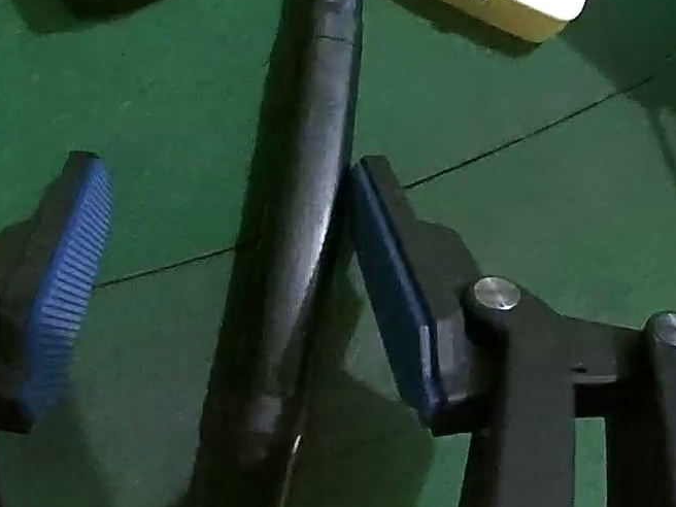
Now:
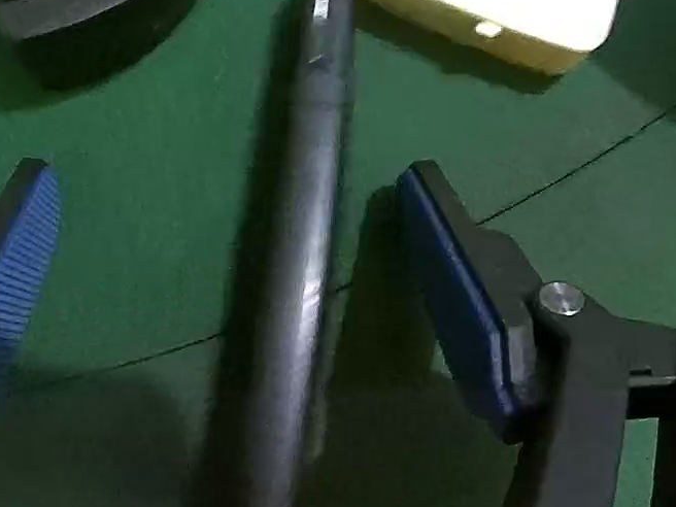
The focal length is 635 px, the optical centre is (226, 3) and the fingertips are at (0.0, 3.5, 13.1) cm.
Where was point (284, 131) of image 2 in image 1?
[301, 65]
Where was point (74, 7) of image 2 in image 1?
out of view
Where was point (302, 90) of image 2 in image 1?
[319, 27]
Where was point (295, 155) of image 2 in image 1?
[312, 85]
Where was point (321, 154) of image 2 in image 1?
[338, 82]
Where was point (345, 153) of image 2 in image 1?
[355, 87]
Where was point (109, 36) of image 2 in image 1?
out of view
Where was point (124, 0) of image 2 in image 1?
out of view
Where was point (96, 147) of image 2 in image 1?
[128, 67]
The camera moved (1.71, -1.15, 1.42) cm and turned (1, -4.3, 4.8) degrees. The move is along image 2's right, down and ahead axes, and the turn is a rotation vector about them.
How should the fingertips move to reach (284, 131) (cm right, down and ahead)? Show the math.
Match in image 1: (301, 65)
Lens distortion: small
Without the rotation = (301, 65) rotated by (-1, 4.3, -4.8) degrees = (355, 68)
Shift in x = 355 - 284 = 71 px
Pixels from centre = 355 - 226 = 129 px
Depth = (focal length * move right - pixels from centre * move ahead) / shift = (635 * 1.71 - 129 * 1.42) / 71 = (1085.85 - 183.18) / 71 = 902.67 / 71 = 12.7 cm
Right of the camera = (x - centre x) * depth / focal length = (284 - 226) * 12.7 / 635 = 1.2 cm
Down from the camera = (y - centre y) * depth / focal length = (131 - 3) * 12.7 / 635 = 2.6 cm
Offset = (right, down, depth) - fingertips = (1.2, 2.6, 12.7) - (0.0, 3.5, 13.1) = (1.2, -0.9, -0.4) cm
If I closed now, would that point be between the fingertips? yes
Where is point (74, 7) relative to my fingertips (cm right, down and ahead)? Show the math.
Match in image 1: out of view, so can't triangulate
Depth by eye ~ 12.4 cm
Right of the camera = (x - centre x) * depth / focal length = (74 - 226) * 12.4 / 635 = -3.0 cm
Down from the camera = (y - centre y) * depth / focal length = (7 - 3) * 12.4 / 635 = 0.1 cm
Offset = (right, down, depth) - fingertips = (-3.0, 0.1, 12.4) - (0.0, 3.5, 13.1) = (-3.0, -3.4, -0.7) cm
If I closed now, would that point be between the fingertips? no
